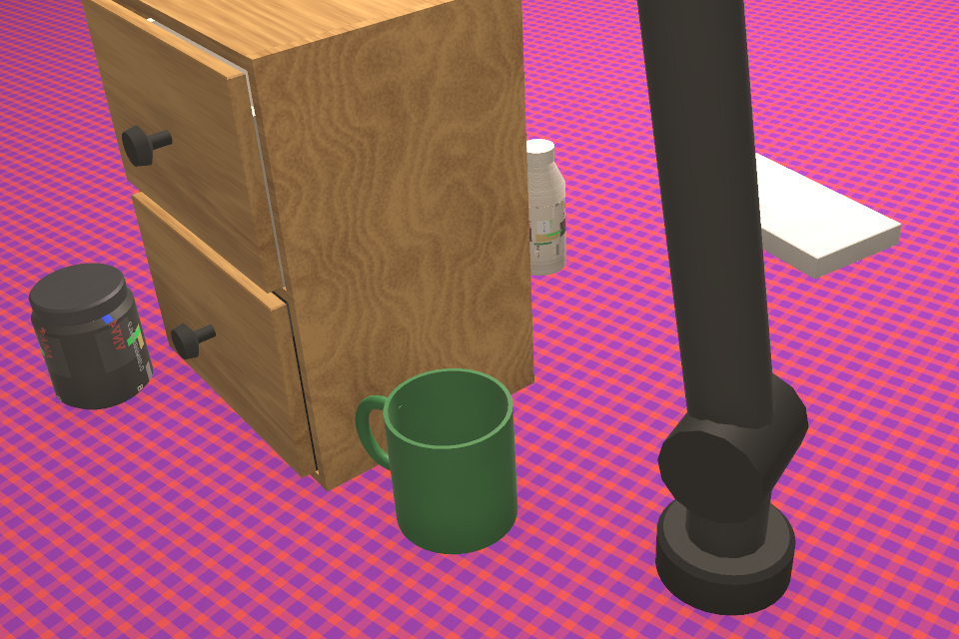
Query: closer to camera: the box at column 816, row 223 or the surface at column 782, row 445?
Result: surface at column 782, row 445
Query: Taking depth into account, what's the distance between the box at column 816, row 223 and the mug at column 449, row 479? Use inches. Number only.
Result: 20.3
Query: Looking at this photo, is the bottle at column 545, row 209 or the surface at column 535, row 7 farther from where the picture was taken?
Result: surface at column 535, row 7
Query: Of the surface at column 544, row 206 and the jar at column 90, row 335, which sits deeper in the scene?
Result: surface at column 544, row 206
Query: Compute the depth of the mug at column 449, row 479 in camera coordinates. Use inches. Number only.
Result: 27.9
